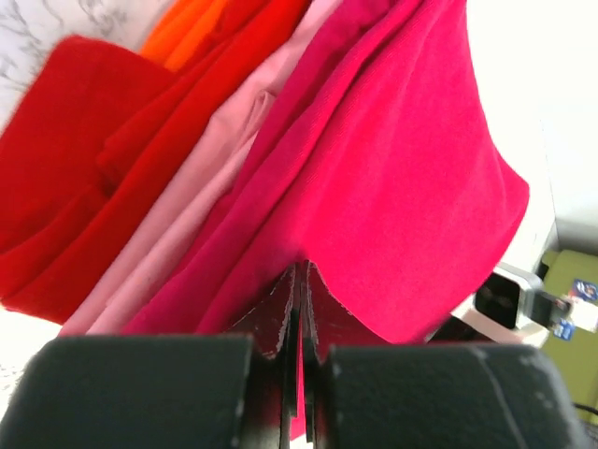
Where in the image can you see a crimson cloth? Write "null" for anything that's not in the picture.
Answer:
column 402, row 160
Work out how far the pink shirt seen at column 206, row 179 is from the camera's viewpoint. Roughly is fine. Spell it out. Write "null" for anything that's not in the picture.
Answer:
one hundred thirty-eight millimetres
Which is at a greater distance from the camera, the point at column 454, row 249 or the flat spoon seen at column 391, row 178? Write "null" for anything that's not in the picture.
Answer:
null
How far is the point at column 260, row 171 to the point at column 183, row 309? Roughly is fine. Spell it out.
Answer:
fifty-two millimetres
